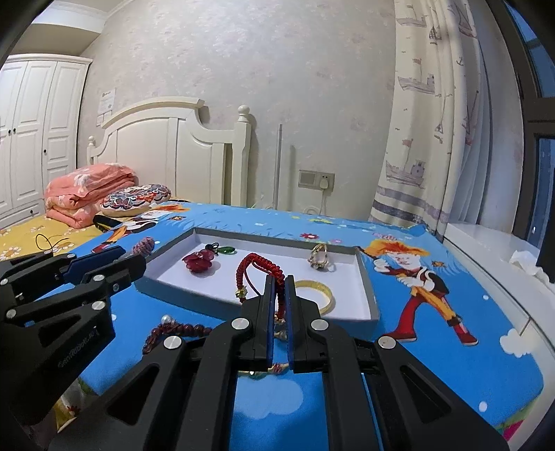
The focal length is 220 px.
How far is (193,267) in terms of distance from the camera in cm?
28.0

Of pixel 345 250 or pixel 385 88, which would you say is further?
pixel 385 88

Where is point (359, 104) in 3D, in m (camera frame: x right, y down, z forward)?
(0.397, -0.594, 0.877)

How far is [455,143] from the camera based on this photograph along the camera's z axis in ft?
1.218

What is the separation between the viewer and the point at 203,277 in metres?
0.279

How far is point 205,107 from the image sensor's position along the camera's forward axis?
3.398ft

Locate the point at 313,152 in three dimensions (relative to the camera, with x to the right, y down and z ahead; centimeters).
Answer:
(17.3, -35.7, 100.0)

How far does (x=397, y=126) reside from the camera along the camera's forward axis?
0.663 m

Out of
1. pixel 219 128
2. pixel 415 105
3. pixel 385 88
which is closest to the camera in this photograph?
pixel 415 105

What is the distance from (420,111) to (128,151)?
1.661 meters

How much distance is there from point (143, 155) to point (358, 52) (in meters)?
1.410

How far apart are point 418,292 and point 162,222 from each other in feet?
1.799

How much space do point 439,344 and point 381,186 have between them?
2.250 ft

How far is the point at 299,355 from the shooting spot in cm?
6.0

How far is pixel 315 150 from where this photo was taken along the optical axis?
99.4cm

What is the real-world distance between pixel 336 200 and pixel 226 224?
2.273 feet

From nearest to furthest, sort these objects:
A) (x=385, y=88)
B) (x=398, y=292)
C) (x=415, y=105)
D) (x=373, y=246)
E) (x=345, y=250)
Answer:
(x=398, y=292) → (x=345, y=250) → (x=373, y=246) → (x=415, y=105) → (x=385, y=88)

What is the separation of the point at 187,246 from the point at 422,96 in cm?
88.4

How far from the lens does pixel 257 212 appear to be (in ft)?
1.970

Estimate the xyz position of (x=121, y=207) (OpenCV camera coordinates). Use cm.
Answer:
(-66.4, -8.2, 74.1)

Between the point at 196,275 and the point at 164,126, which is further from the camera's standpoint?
the point at 164,126

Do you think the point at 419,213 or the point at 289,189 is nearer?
the point at 419,213

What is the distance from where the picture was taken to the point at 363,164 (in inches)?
37.94
